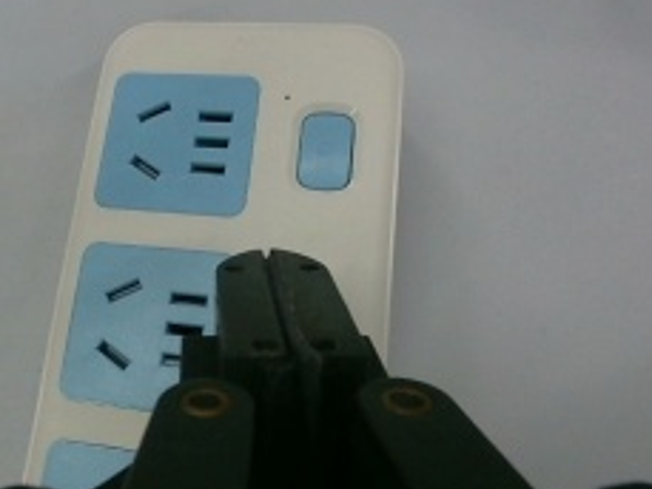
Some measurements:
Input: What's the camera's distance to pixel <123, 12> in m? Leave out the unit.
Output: 0.183
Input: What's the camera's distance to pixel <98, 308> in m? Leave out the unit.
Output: 0.125
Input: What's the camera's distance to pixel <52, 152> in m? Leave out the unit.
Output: 0.169
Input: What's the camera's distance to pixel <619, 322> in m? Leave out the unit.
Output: 0.157
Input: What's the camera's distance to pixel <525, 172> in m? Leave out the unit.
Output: 0.168
